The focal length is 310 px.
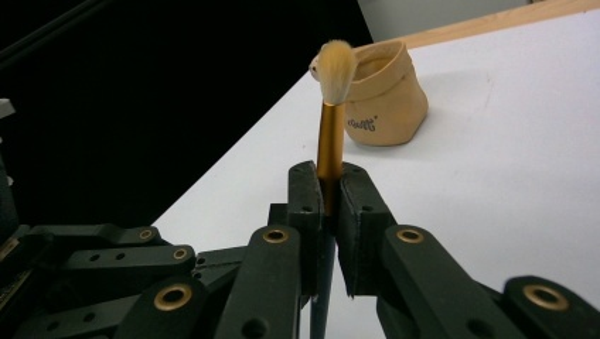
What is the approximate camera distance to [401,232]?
0.07m

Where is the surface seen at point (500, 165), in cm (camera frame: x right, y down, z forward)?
(14.1, -0.2, 21.5)

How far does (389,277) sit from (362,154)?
0.808ft

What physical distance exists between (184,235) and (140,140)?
66.4 cm

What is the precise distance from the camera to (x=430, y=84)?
0.34 metres

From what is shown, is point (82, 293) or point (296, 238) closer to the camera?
point (296, 238)

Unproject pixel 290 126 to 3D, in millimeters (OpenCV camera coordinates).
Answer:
(-13, -63, 456)

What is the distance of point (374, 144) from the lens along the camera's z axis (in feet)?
0.99

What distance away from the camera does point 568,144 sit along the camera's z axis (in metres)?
0.20

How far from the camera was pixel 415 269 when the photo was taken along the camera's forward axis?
0.06 metres

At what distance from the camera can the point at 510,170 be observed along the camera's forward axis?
20.9 cm

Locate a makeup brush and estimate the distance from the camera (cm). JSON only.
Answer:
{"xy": [330, 112], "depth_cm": 9.0}

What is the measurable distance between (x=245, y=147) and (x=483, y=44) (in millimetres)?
344

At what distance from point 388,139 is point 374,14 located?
1394 mm

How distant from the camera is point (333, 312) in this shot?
0.664 ft

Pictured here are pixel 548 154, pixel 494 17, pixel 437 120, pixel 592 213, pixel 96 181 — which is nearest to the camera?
pixel 592 213

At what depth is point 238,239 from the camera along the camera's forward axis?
1.050ft

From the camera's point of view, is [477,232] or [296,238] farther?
[477,232]
